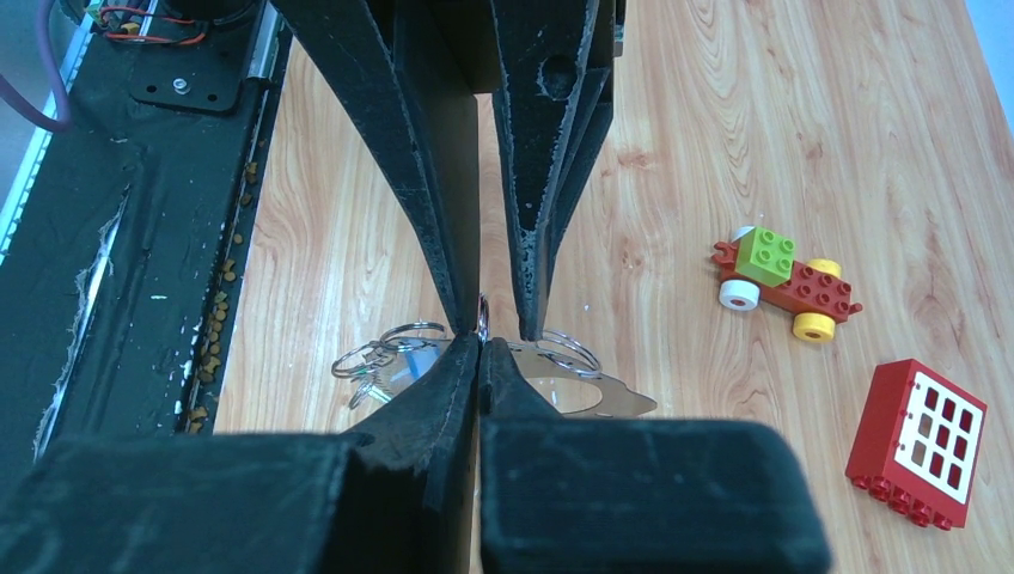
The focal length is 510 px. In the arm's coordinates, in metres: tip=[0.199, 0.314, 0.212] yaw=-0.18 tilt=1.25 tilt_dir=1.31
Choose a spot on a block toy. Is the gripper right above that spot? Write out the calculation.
Block toy: at (914, 457)
Spot straight below the gripper: (426, 419)
Gap right in the image ~ 0.330 m
Gap up in the image ~ -0.023 m
Image right, in the arm's axes = (cos(yaw), sin(yaw)) = (cos(-0.18), sin(-0.18)) = (0.984, -0.179)
Image up, in the arm's axes = (-sin(yaw), cos(yaw)) = (0.179, 0.984)
Move = gap right * image right + gap up * image up = 0.330 * (0.984, -0.179) + (-0.023) * (0.179, 0.984) = (0.321, -0.082) m
Goal = tip + move = (0.199, 0.314) + (0.321, -0.082) = (0.520, 0.232) m
Length of the move = sqrt(0.321**2 + (-0.082)**2) = 0.331 m
Lined up (within 0.02 m)? 0.331 >= 0.02, so no
